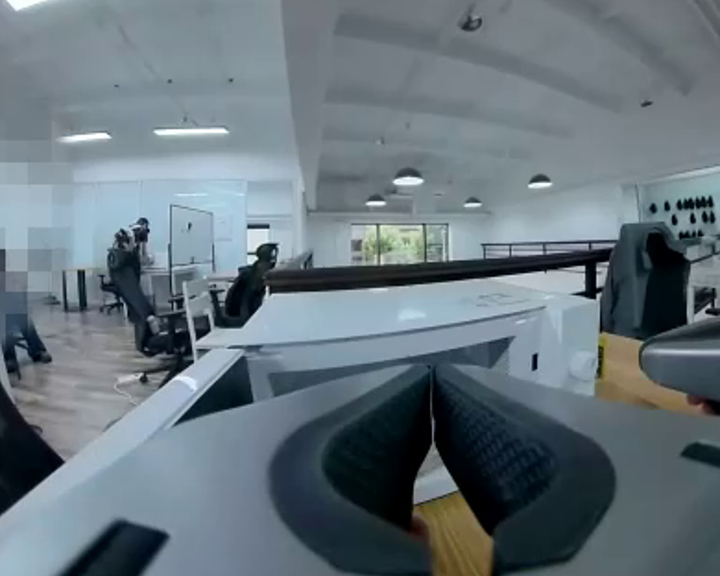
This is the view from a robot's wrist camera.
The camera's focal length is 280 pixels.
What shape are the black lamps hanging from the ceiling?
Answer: They are shaped like shallow domes.
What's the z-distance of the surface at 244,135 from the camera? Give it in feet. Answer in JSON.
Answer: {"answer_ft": 18.0}
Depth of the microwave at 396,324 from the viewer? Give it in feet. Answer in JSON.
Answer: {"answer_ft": 1.1}
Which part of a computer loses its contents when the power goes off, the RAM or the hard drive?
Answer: The RAM
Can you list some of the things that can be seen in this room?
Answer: Microwave, office chairs, whiteboard, railing, ceiling lamps
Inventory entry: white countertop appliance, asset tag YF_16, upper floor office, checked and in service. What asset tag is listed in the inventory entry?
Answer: YF_16
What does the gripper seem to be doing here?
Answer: It seems to be working at a white microwave on a wooden table.
